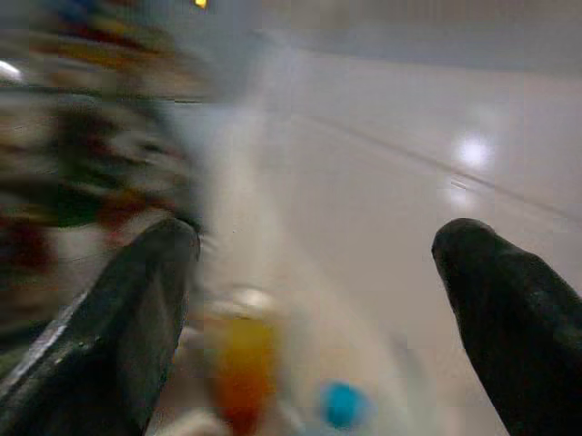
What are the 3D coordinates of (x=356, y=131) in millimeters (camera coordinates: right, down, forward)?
(72, -89, 388)

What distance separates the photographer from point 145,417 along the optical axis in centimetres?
7.0

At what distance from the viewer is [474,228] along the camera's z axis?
0.092 metres

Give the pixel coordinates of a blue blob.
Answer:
(341, 403)

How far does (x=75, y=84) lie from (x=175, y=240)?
49.0cm

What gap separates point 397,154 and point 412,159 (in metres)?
0.017

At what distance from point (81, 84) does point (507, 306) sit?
1.780ft

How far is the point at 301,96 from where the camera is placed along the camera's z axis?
445mm

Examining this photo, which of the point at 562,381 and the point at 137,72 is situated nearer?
the point at 562,381

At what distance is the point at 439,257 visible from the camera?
99 millimetres

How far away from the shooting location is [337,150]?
412 mm

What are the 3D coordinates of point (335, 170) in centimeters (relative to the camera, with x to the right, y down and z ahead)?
(5.4, -5.1, 42.0)

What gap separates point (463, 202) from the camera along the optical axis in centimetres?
30.6

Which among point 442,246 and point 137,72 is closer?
point 442,246

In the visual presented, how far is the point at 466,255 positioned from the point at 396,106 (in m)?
0.289

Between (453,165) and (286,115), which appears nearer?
(453,165)

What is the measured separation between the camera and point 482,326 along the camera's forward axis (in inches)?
3.08

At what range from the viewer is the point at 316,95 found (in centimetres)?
42.6
